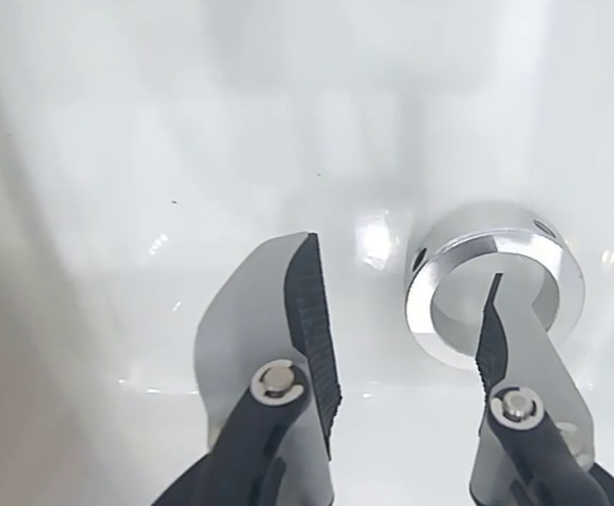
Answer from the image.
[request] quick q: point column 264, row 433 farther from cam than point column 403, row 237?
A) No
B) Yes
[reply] A
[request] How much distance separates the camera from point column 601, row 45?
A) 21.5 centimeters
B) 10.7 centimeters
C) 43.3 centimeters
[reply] B
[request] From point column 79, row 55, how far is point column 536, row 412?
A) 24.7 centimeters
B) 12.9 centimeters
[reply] B
